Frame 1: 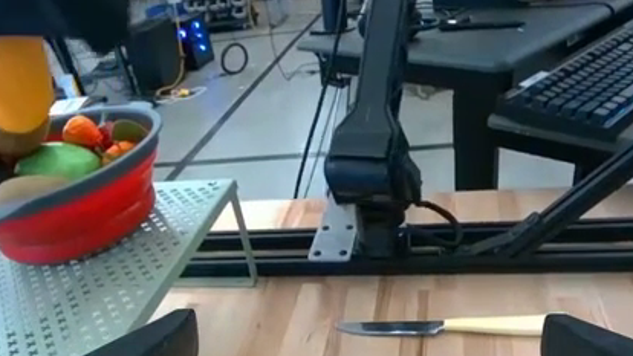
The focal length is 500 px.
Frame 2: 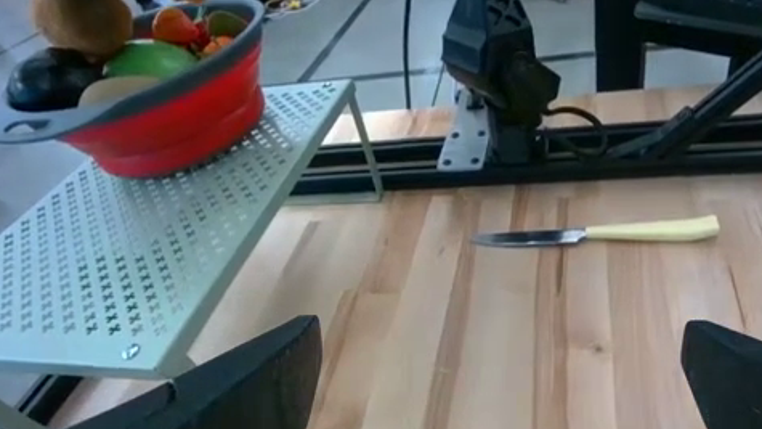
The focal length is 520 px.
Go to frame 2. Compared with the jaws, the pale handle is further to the right in the image.
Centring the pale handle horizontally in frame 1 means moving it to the left.
